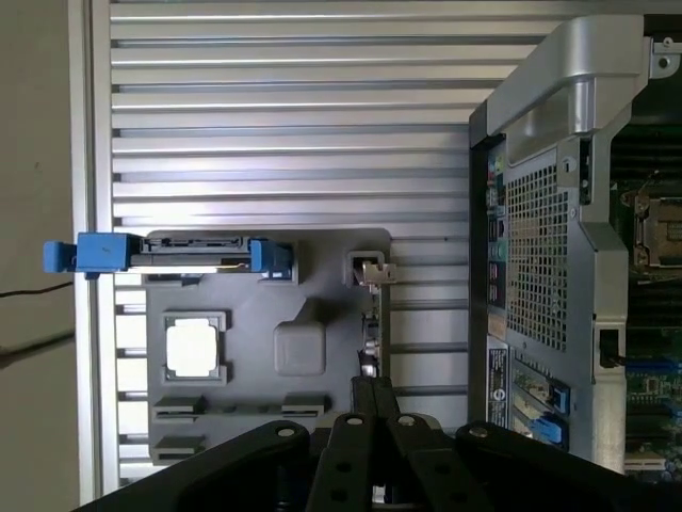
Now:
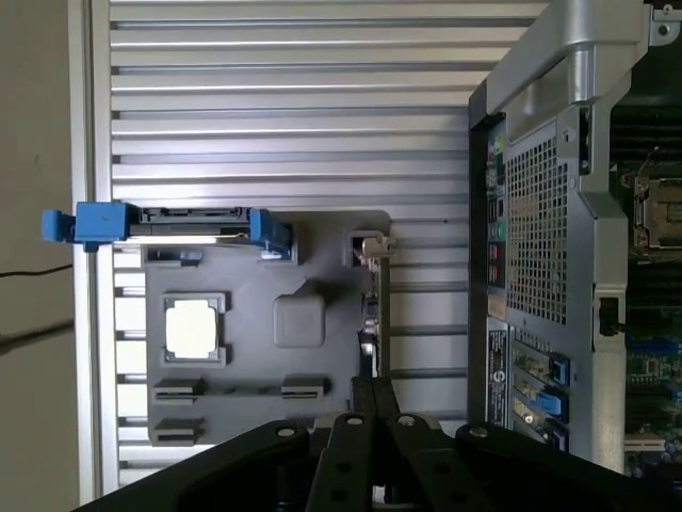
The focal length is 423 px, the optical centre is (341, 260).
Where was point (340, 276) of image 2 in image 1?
[340, 295]
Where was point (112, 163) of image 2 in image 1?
[113, 181]
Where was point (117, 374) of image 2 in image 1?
[118, 392]
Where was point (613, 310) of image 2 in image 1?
[613, 342]
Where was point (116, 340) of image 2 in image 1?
[117, 358]
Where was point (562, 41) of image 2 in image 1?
[562, 72]
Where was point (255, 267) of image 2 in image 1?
[255, 285]
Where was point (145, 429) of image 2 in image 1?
[146, 446]
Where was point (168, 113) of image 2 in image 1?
[169, 131]
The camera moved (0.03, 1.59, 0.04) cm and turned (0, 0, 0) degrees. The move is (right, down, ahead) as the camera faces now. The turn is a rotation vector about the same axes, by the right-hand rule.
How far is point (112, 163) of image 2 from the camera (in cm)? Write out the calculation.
In image 1: (113, 181)
Lens distortion: small
Without the rotation = (113, 181) rotated by (0, 0, 0) degrees = (113, 181)
Disparity in y = 181 - 163 = 18 px
Pixels from centre = 181 - 260 = -79 px
Depth = (focal length × move down - pixels from centre × move ahead) / disparity = (423 × 1.59 - (-79) × 0.04) / 18 = (672.57 - (-3.16)) / 18 = 675.73 / 18 = 37.5 cm
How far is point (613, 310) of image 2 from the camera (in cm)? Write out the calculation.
In image 1: (613, 342)
Lens distortion: small
Without the rotation = (613, 342) rotated by (0, 0, 0) degrees = (613, 342)
Disparity in y = 342 - 310 = 32 px
Pixels from centre = 342 - 260 = 82 px
Depth = (focal length × move down - pixels from centre × move ahead) / disparity = (423 × 1.59 - 82 × 0.04) / 32 = (672.57 - 3.28) / 32 = 669.29 / 32 = 20.9 cm
